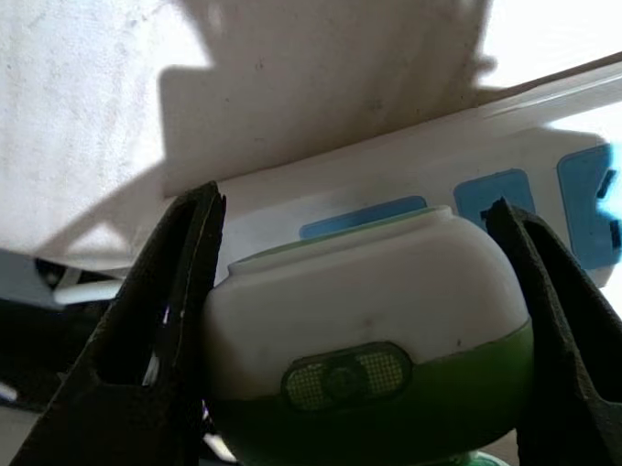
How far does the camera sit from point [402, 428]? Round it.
Its depth is about 8 centimeters.

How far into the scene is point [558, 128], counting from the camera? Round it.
Its depth is about 15 centimeters.

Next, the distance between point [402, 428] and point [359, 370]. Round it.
Estimated: 1 centimeter.

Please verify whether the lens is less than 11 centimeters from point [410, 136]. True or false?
false

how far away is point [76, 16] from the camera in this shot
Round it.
The depth is 15 centimeters.

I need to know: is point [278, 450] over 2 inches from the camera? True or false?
true

